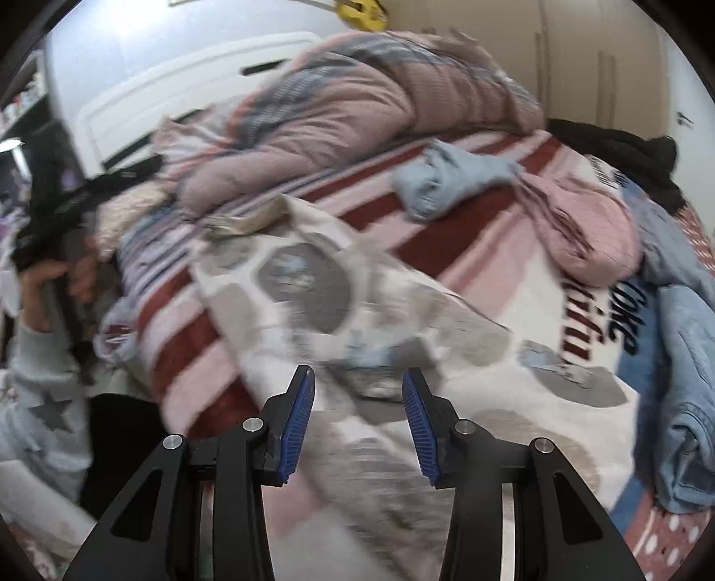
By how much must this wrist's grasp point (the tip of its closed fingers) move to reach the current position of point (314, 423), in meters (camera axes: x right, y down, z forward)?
(-0.029, 0.044, 0.045)

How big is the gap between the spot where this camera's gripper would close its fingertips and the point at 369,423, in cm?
6.1

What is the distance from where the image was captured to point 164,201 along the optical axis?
2.272 feet

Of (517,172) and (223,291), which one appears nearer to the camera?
(223,291)

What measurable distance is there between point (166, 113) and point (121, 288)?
81.7 cm

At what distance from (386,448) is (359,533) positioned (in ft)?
0.20

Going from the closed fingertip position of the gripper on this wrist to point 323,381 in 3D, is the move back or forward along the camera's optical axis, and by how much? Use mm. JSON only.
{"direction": "forward", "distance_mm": 69}

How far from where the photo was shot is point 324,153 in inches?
23.72

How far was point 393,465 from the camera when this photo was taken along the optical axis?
15.2cm

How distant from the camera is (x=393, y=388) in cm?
19.7

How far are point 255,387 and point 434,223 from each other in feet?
0.98

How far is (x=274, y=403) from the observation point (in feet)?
0.29

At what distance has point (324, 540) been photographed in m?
0.13

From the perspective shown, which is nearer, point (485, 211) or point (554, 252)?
point (554, 252)

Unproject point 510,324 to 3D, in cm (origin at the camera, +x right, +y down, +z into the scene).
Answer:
(14.5, 1.9, 22.9)

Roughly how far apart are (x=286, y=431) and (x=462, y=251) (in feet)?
0.96

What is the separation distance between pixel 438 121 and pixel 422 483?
897 millimetres

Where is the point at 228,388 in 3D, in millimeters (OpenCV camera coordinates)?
(-124, 81, 238)

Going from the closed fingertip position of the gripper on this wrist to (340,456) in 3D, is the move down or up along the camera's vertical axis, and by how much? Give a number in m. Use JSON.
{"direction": "down", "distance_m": 0.062}

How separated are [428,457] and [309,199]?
0.50 m

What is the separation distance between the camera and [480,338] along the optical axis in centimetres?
19.0

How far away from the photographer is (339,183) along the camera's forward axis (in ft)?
1.76

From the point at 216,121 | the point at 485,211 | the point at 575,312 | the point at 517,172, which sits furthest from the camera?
the point at 216,121

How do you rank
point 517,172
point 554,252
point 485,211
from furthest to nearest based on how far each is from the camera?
point 517,172, point 485,211, point 554,252

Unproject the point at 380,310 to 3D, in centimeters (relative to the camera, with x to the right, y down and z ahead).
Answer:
(2.2, 0.5, 24.5)

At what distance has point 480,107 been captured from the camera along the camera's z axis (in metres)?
0.64

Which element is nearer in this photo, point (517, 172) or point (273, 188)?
point (517, 172)
